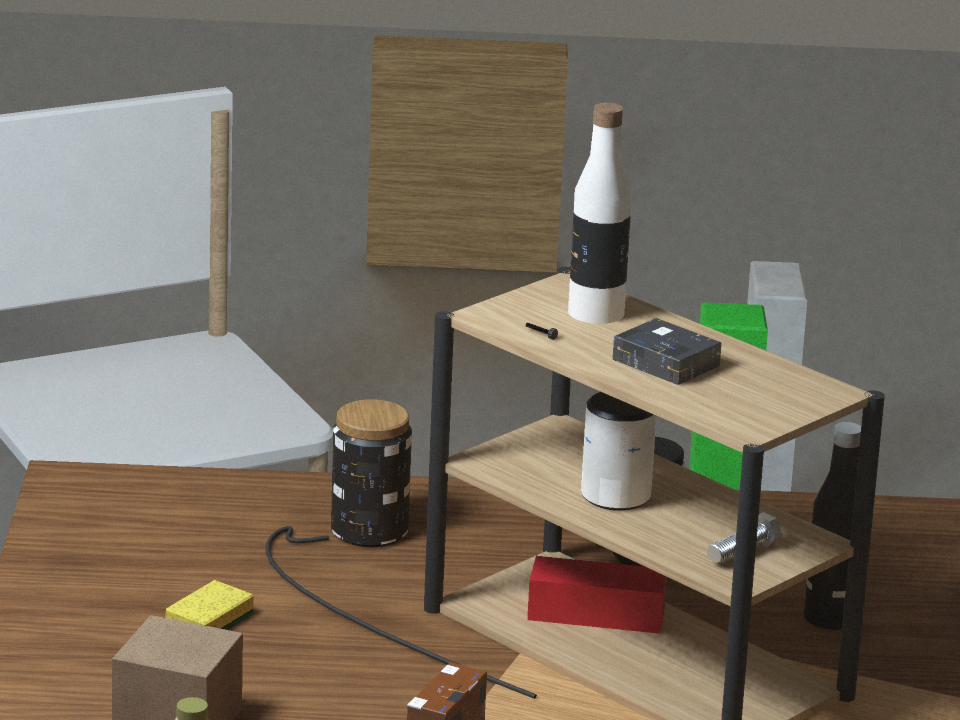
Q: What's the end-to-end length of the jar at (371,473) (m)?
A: 0.17 m
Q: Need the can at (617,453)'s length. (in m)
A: 0.11 m
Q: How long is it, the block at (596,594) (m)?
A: 0.15 m
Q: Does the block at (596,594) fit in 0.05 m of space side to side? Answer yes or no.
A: No
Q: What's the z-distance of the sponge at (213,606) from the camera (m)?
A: 3.66 m
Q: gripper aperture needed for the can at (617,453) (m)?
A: 0.07 m
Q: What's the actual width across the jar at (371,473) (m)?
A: 0.09 m
